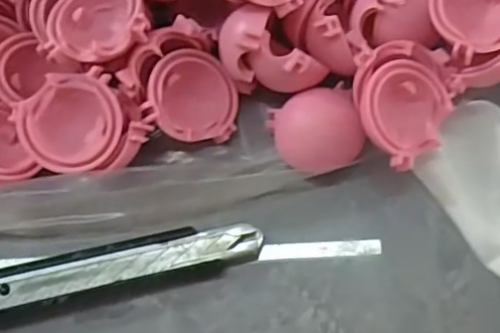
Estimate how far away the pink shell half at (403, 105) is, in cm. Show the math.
Edge pixels: (403, 40), (403, 171)
Actual size ≈ 4.0 cm
Apparent size = 171 - 40 = 131 px
Focal length ≈ 560 px
Depth = focal length * actual size / apparent size = 560 * 4.0 / 131 = 17.1 cm
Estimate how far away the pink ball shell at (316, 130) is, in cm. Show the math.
Edge pixels: (275, 145), (359, 117)
Actual size ≈ 2.9 cm
Apparent size = sqrt((359 - 275)^2 + (145 - 117)^2) = 89 px
Depth = focal length * actual size / apparent size = 560 * 2.9 / 89 = 18.2 cm
